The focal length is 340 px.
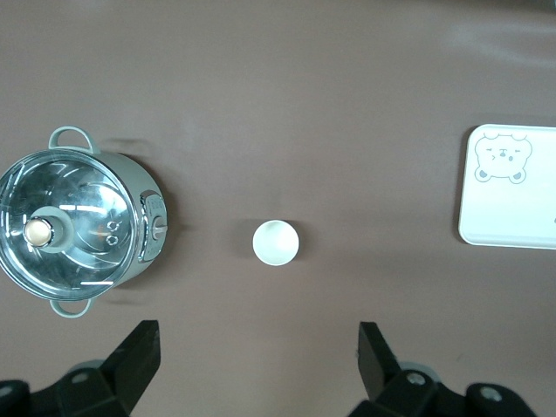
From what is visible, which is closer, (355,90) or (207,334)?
(355,90)

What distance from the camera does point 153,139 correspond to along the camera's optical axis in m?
0.64

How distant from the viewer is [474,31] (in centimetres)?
60.0

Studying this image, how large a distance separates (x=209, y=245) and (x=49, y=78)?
43.6 centimetres

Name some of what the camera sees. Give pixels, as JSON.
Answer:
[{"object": "glass lid", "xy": [73, 232]}]

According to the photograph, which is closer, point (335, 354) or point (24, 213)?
point (24, 213)

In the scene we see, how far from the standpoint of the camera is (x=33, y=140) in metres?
0.65

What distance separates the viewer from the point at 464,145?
0.62 metres

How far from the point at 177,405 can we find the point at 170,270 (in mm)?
286

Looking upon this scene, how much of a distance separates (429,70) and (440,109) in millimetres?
73

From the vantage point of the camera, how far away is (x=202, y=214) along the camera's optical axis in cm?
65.1

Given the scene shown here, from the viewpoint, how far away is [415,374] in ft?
0.36

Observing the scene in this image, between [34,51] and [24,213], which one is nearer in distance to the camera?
[24,213]

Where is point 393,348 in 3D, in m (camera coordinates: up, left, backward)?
(-0.276, -0.227, -0.657)

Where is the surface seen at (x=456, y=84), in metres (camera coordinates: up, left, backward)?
(0.226, -0.323, -0.609)

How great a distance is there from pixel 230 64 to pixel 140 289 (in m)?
0.47

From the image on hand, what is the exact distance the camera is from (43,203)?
568 mm

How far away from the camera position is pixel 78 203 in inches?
23.62
